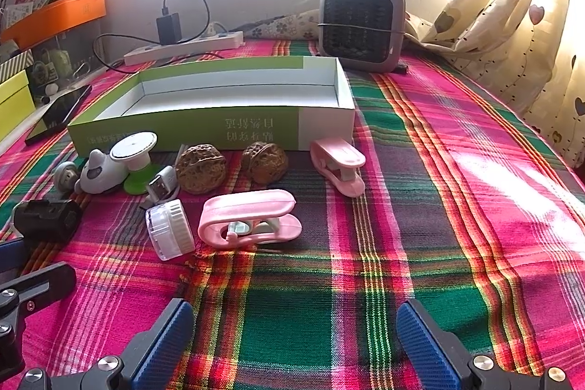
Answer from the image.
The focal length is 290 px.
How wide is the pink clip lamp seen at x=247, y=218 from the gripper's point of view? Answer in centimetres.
2.6 centimetres, roughly.

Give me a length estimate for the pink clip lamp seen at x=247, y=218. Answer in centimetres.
I'd guess 4.3 centimetres.

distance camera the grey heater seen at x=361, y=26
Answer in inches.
Roughly 12.3 inches from the viewpoint.

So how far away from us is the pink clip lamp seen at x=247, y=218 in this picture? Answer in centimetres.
Around 13.2 centimetres.

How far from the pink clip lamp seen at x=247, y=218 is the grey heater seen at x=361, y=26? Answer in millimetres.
roughly 337 millimetres

